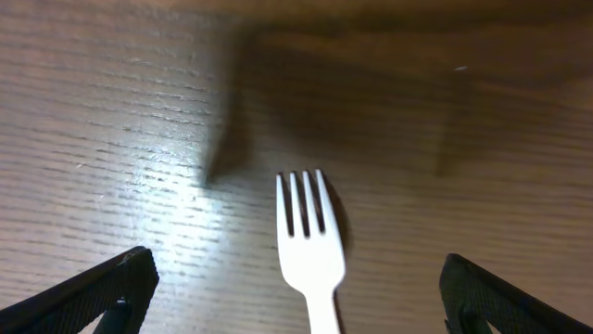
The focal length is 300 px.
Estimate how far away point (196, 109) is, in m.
0.109
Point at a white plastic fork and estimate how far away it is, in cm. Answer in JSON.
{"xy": [309, 254], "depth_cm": 12.1}
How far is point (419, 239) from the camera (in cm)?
12.8
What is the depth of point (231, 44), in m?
0.102
